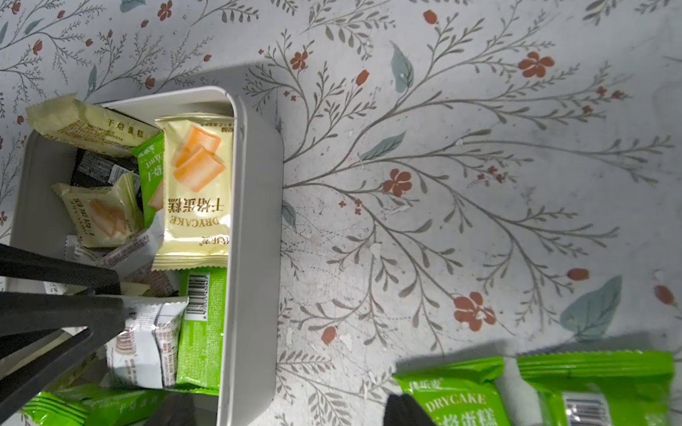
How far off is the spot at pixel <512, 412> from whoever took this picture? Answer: 18.6 cm
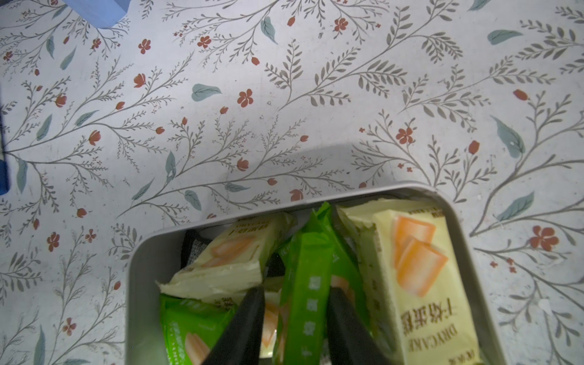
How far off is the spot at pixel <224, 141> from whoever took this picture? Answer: 19.0 cm
